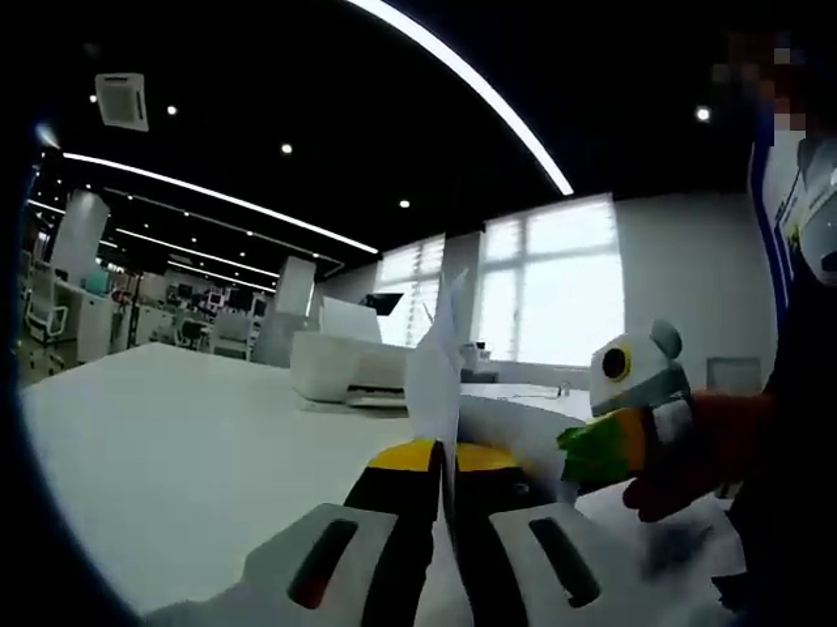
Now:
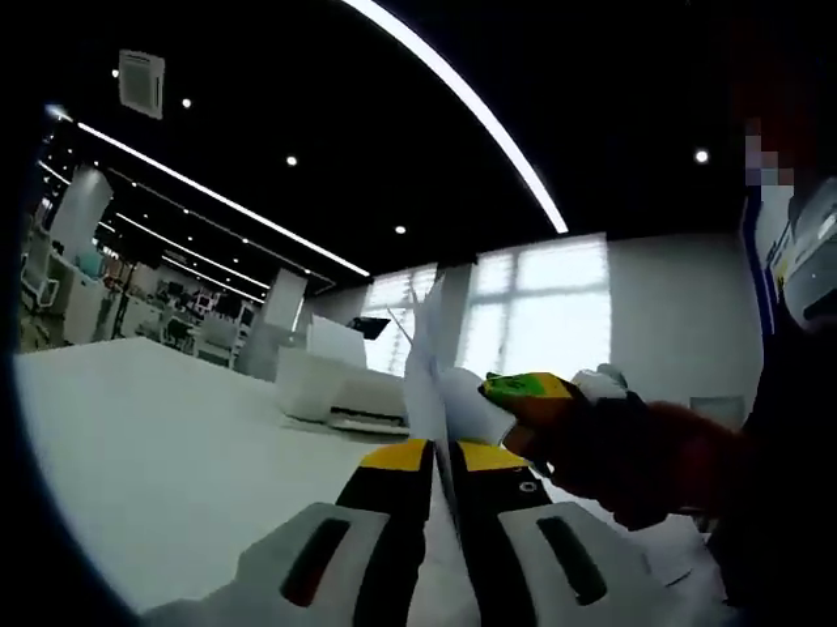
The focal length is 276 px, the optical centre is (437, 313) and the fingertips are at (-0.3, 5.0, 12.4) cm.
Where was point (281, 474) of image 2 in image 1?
[299, 459]
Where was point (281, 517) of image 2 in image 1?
[290, 518]
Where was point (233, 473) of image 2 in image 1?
[250, 463]
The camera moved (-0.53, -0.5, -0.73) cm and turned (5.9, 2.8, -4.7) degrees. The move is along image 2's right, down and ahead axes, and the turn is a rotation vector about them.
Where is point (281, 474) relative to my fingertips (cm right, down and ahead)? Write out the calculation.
Same point in image 1: (299, 459)
Lens distortion: too large to triangulate
Estimated depth ≈ 22.2 cm
Right of the camera ≈ -16.6 cm
Down from the camera ≈ 17.3 cm
Offset = (right, down, depth) − fingertips = (-16.6, 17.3, 22.2) − (-0.3, 5.0, 12.4) = (-16.3, 12.3, 9.8) cm
Between the fingers? no
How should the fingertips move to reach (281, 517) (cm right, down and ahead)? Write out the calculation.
Same point in image 1: (290, 518)
Lens distortion: too large to triangulate
Estimated depth ≈ 14.3 cm
Right of the camera ≈ -12.1 cm
Down from the camera ≈ 15.9 cm
Offset = (right, down, depth) − fingertips = (-12.1, 15.9, 14.3) − (-0.3, 5.0, 12.4) = (-11.8, 10.9, 1.9) cm
Between the fingers? no
